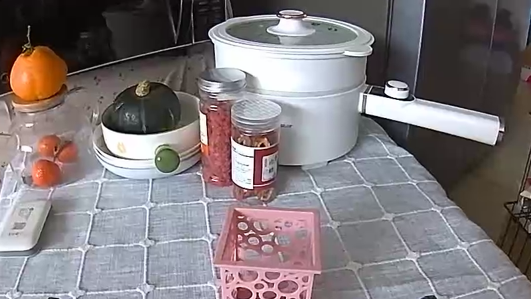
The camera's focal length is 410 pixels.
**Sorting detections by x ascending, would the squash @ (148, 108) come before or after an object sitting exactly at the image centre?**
before

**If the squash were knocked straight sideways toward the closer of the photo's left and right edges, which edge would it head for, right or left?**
left

